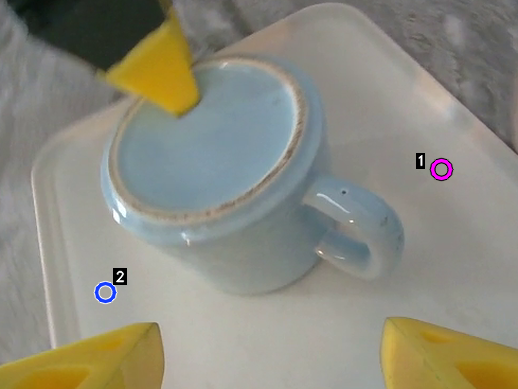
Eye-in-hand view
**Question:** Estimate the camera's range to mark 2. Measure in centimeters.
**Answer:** 25.0 cm

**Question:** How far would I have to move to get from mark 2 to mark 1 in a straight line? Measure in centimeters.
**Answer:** 21.1 cm

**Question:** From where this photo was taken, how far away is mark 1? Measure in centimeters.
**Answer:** 23.6 cm

